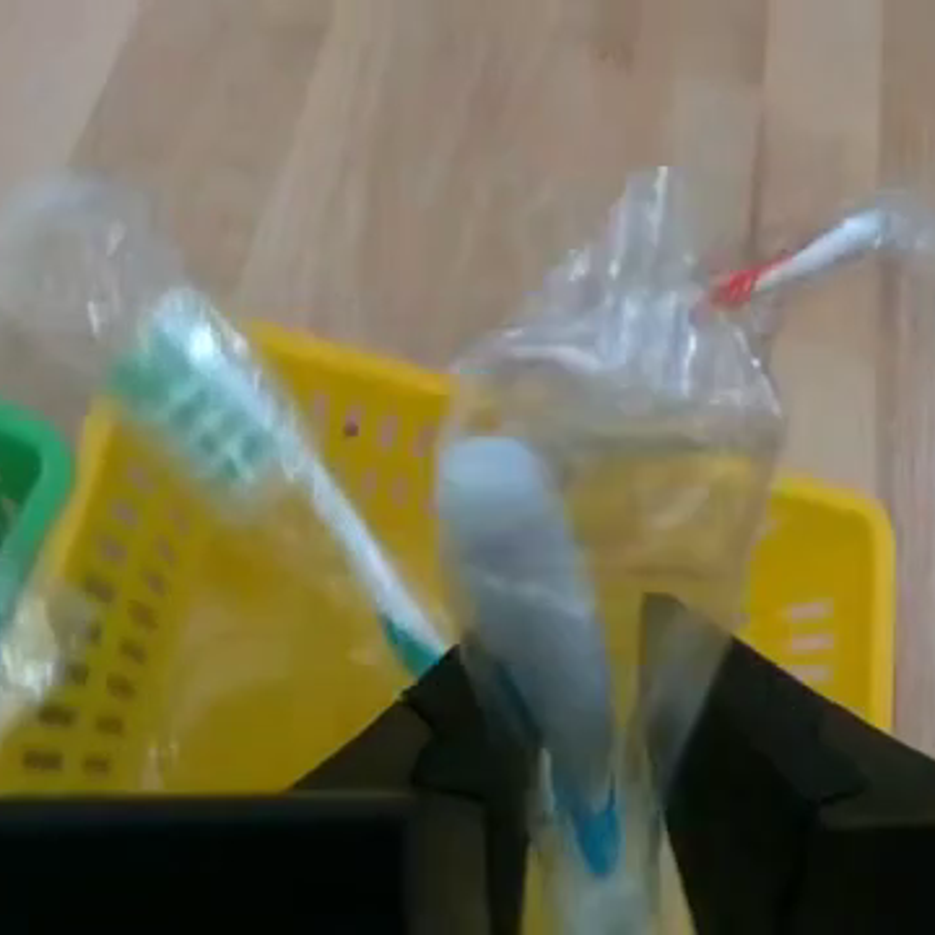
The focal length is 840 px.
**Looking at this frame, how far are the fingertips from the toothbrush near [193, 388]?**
The fingertips are 7.2 cm from the toothbrush near [193, 388].

